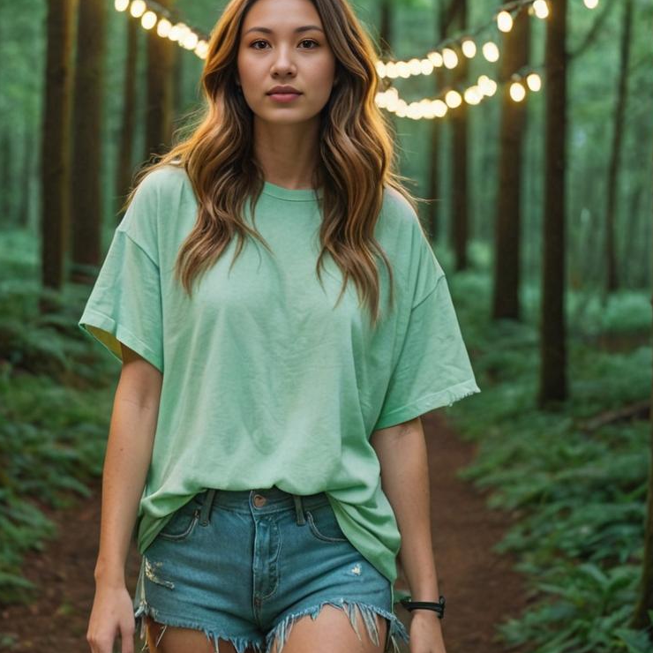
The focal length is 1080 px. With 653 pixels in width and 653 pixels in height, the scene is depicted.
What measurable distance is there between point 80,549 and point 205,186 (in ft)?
17.9

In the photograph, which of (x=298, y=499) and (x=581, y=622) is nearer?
(x=298, y=499)

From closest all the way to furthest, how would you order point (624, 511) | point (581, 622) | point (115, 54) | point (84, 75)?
point (581, 622) < point (624, 511) < point (84, 75) < point (115, 54)

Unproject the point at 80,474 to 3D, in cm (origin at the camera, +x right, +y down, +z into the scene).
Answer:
(-208, 125, 907)

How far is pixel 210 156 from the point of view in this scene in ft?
8.49

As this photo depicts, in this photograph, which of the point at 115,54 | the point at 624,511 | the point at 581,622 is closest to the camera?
the point at 581,622

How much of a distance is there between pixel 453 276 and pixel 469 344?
6871 mm

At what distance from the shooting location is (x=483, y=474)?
10.3 metres

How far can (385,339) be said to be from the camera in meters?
2.58

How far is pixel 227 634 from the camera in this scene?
241cm

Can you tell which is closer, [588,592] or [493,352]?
[588,592]

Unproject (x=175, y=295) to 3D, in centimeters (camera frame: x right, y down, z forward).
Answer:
(-35, -7, 248)

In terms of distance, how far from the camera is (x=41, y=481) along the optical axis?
8367 millimetres

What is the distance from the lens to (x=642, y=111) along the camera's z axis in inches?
1232

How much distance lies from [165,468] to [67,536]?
18.1 feet

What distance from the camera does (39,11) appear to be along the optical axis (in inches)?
1100

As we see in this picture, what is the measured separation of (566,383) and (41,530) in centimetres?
644

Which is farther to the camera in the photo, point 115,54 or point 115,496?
point 115,54

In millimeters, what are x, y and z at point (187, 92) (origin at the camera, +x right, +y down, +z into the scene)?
(-4387, -7400, 33837)

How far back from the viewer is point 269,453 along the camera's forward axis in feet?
7.89

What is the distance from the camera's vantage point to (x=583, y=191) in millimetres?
44501

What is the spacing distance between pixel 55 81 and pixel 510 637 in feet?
28.8

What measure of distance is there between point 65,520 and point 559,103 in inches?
247
